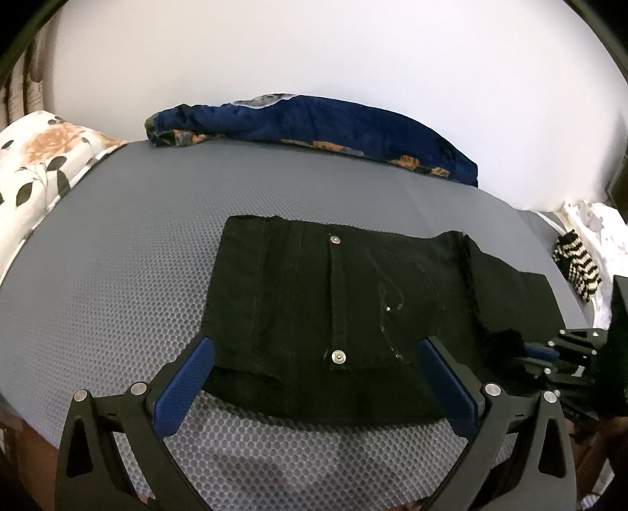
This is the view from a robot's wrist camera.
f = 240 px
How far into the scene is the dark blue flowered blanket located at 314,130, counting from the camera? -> Around 42.7 cm.
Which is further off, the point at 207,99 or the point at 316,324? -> The point at 207,99.
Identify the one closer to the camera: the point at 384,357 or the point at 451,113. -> The point at 384,357.
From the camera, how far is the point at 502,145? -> Around 50.4 cm.
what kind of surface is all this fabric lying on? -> a grey, textured mattress or padded bed
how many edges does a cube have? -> 12 edges
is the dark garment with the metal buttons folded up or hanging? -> It's folded up and lying flat.
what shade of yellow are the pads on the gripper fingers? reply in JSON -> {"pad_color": "blue", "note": "the pads are not yellow"}
